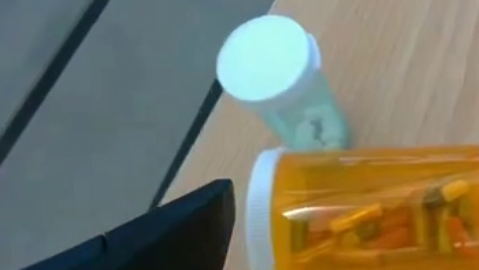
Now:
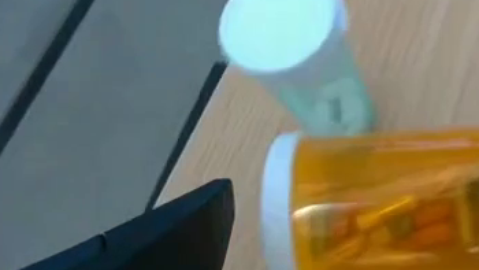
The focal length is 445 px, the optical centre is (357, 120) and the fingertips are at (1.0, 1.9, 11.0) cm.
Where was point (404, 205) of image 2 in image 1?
[371, 212]
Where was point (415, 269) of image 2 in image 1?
[378, 265]
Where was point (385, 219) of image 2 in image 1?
[354, 224]
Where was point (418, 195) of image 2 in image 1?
[383, 203]
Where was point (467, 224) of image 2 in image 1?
[422, 228]
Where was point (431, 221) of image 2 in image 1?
[393, 225]
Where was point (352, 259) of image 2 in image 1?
[325, 257]
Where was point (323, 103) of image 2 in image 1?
[304, 124]
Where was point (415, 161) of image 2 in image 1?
[381, 174]
